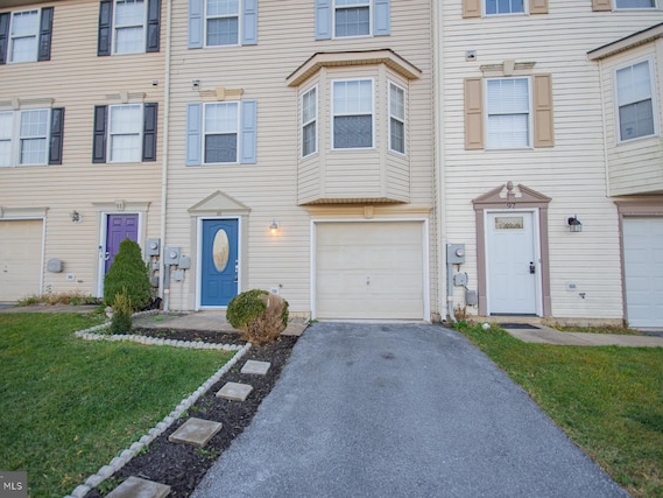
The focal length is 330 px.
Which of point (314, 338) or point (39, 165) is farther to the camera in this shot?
point (39, 165)

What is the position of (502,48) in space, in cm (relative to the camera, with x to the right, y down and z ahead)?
(374, -440, 736)

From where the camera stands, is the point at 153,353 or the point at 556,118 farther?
the point at 556,118

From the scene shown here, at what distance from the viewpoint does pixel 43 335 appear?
5.26 meters

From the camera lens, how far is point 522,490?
8.03 feet

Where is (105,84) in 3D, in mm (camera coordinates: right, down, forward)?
(-6018, -4356, 8453)

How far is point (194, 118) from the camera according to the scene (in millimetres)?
7994

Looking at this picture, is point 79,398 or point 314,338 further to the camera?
point 314,338

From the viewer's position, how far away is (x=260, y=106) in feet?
25.8

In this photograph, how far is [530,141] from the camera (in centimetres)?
727

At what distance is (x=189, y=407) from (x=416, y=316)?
534cm

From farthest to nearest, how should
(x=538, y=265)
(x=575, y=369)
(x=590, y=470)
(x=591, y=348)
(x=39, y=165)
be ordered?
(x=39, y=165), (x=538, y=265), (x=591, y=348), (x=575, y=369), (x=590, y=470)

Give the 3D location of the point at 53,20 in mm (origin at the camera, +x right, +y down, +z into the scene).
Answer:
(-7641, -6247, 8661)

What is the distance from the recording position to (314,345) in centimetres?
539

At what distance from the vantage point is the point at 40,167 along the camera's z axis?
8.47 meters

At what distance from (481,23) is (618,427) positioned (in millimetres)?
7918

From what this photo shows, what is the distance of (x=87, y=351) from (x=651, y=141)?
10.6 m

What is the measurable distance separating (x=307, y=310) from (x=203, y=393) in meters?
4.02

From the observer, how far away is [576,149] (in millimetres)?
7188

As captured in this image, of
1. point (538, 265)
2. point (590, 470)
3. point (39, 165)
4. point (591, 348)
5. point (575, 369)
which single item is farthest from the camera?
point (39, 165)

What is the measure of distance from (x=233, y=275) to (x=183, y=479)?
5630mm

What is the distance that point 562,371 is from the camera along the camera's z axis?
4.43 m

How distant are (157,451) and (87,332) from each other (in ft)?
12.9
